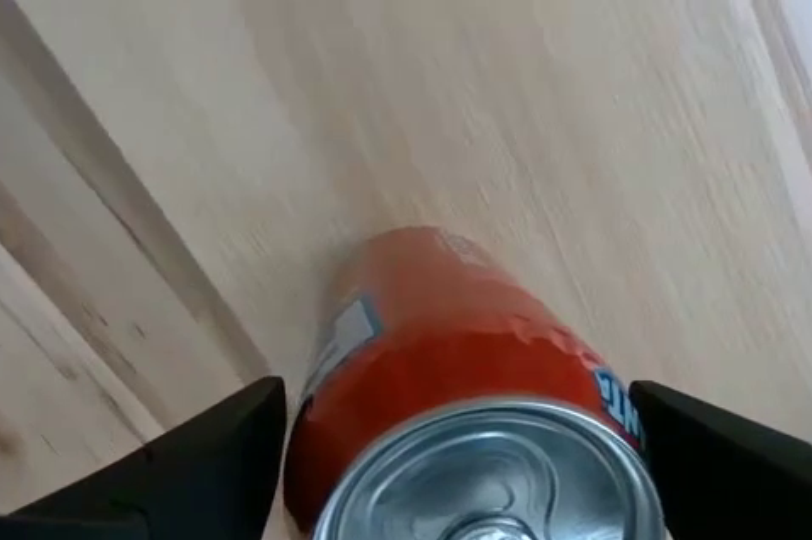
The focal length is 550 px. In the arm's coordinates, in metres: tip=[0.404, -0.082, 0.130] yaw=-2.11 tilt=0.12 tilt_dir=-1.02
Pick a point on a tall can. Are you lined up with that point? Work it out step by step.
Tall can: at (469, 495)
Going straight down, the gripper lands at: (472, 400)
Error right in the image ≈ -0.005 m
Error up in the image ≈ -0.003 m
Image right, in the arm's axes = (cos(yaw), sin(yaw)) = (cos(-2.11), sin(-2.11)) = (-0.513, -0.858)
Image up, in the arm's axes = (-sin(yaw), cos(yaw)) = (0.858, -0.513)
Move = error right × image right + error up × image up = -0.005 × (-0.513, -0.858) + (-0.003) × (0.858, -0.513) = (0.000, 0.006) m
Target = tip + move = (0.404, -0.082) + (0.000, 0.006) = (0.404, -0.076) m
Length of the move = √(0.000² + 0.006²) = 0.006 m
Lined up (within 0.02 m)? 0.006 < 0.02, so yes
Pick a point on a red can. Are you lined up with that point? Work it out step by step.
Red can: at (444, 338)
Going straight down, the gripper lands at: (472, 400)
Error right in the image ≈ -0.008 m
Error up in the image ≈ 0.019 m
Image right, in the arm's axes = (cos(yaw), sin(yaw)) = (cos(-2.11), sin(-2.11)) = (-0.513, -0.858)
Image up, in the arm's axes = (-sin(yaw), cos(yaw)) = (0.858, -0.513)
Move = error right × image right + error up × image up = -0.008 × (-0.513, -0.858) + 0.019 × (0.858, -0.513) = (0.020, -0.003) m
Target = tip + move = (0.404, -0.082) + (0.020, -0.003) = (0.424, -0.085) m
Length of the move = √(0.020² + (-0.003)²) = 0.02022 m
Lined up (within 0.02 m)? 0.02022 ≥ 0.02, so no
